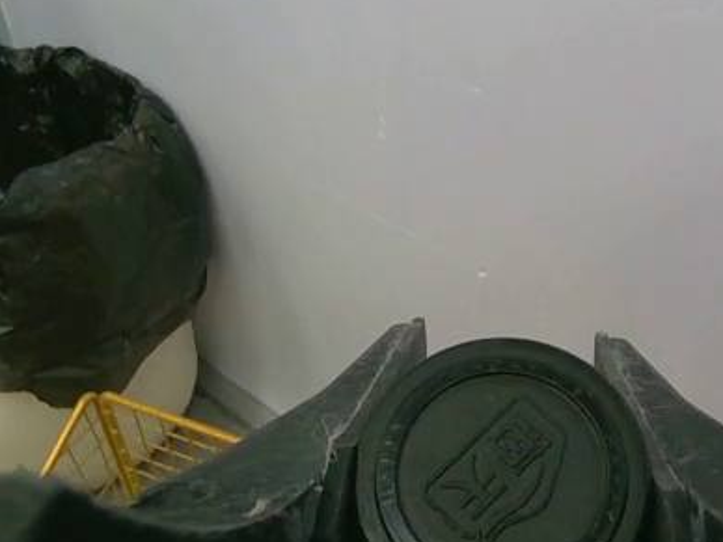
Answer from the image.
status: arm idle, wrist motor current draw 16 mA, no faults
Q: Which has the lower depth value, the black cap at pixel (504, 475) or the spot at (436, 144)?
A: the black cap at pixel (504, 475)
Q: For this image, is the camera closer to the spot at (496, 81) or not, when compared with the spot at (692, 13)? (yes/no)
A: no
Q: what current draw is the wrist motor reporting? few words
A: 16 mA
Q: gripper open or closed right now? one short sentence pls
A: The gripper is open, with its jaws spread apart.
Q: Depth of the spot at (40, 88) from the viewer?
A: 62.6cm
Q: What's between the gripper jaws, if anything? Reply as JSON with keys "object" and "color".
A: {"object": "round cap", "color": "black"}
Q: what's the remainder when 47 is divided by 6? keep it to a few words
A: Remainder of 5
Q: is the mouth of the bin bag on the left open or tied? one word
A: Open
Q: Say the depth of the spot at (630, 148).
A: 31.2cm
